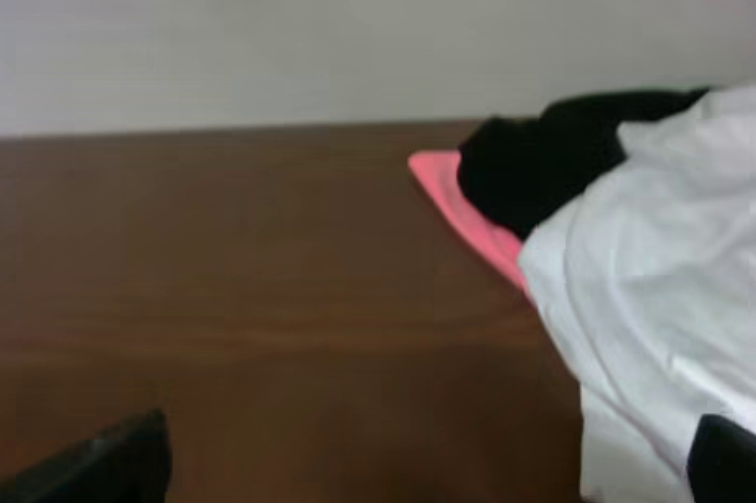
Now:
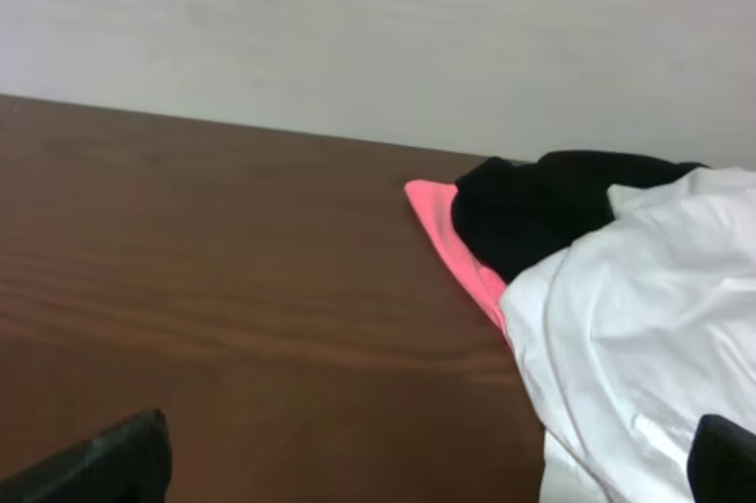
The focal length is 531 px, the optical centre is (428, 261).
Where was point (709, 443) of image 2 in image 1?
on the gripper
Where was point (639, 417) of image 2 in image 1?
[675, 357]
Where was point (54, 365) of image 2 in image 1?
[88, 388]
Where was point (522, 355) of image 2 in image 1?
[546, 312]
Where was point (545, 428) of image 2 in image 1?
[579, 383]
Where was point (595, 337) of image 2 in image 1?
[620, 283]
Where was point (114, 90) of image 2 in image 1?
[110, 113]
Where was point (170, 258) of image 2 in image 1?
[185, 268]
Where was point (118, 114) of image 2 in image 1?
[118, 137]
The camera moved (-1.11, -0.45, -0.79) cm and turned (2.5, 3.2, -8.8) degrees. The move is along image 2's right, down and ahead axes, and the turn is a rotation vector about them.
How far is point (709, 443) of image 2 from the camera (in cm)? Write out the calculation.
Same point in image 1: it moves with the camera, so can't triangulate
Depth by eye ≈ 8.9 cm
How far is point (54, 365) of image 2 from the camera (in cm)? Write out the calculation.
Same point in image 1: (88, 388)
Lens distortion: small
Without the rotation = (88, 388) rotated by (-2.5, -3.2, 8.8) degrees = (23, 359)
Parallax in x = 23 - 54 = -31 px
Pixels from centre = 23 - 428 = -405 px
Depth = (focal length * move right - pixels from centre * move ahead) / parallax = (531 * (-1.11) - (-405) * (-0.79)) / (-31) = (-589.41 - 319.95) / (-31) = -909.36 / (-31) = 29.3 cm
